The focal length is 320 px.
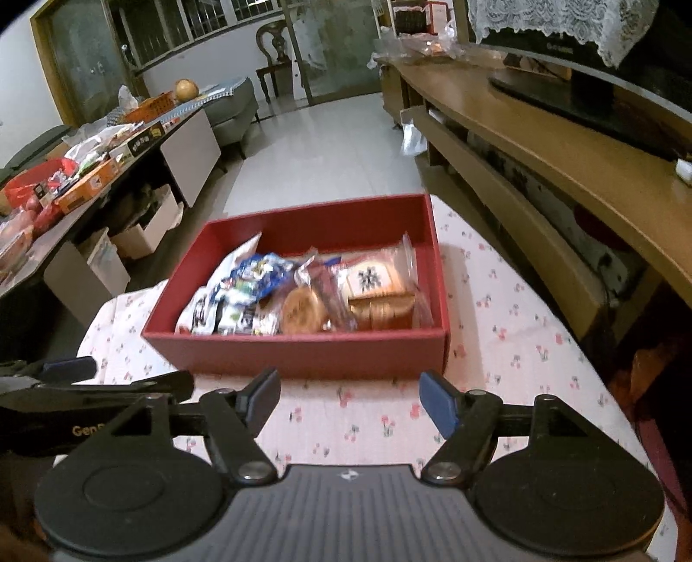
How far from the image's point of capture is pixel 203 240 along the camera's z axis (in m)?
0.37

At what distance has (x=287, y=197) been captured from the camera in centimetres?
112.7

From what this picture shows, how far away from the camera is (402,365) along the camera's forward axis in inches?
9.77

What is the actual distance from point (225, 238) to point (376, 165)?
36.46 inches

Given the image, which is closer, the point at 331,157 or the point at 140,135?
the point at 140,135

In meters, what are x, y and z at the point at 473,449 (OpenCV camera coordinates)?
(0.028, 0.033, 0.064)

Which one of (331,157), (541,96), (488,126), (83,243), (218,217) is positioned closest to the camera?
(488,126)

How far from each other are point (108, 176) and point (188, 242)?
0.48 metres

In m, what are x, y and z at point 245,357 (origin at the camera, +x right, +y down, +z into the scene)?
(-0.089, 0.048, 0.266)

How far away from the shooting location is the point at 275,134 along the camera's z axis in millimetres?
1769

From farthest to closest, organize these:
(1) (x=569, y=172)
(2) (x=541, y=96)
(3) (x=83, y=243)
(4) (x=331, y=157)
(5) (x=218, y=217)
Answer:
(4) (x=331, y=157) > (5) (x=218, y=217) > (3) (x=83, y=243) > (2) (x=541, y=96) > (1) (x=569, y=172)

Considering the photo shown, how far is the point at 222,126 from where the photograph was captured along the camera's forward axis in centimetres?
134.8

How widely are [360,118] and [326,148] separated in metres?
0.47

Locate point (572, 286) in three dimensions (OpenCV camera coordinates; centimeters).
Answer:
(21.8, -1.5, 25.9)

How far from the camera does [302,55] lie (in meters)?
2.00

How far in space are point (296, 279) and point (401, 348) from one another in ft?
0.33

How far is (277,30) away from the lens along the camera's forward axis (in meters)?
2.42

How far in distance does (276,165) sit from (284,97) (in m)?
1.89

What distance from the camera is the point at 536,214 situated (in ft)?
1.04

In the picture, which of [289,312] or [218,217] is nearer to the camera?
[289,312]

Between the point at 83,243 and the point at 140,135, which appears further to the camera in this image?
the point at 140,135

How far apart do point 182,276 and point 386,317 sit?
0.23 meters

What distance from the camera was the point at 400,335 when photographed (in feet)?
0.72
